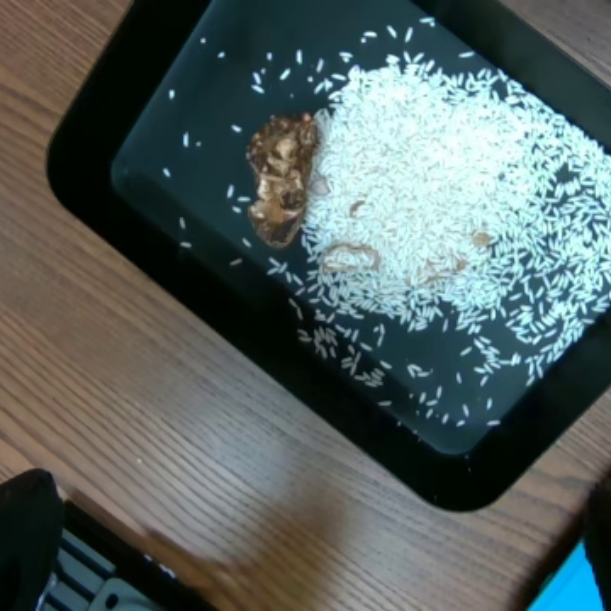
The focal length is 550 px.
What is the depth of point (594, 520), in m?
0.093
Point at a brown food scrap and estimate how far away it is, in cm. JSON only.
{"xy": [284, 143], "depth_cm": 25.3}
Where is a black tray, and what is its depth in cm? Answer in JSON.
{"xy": [457, 464], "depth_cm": 28.9}
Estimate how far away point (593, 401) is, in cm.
23.7
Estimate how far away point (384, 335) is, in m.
0.286
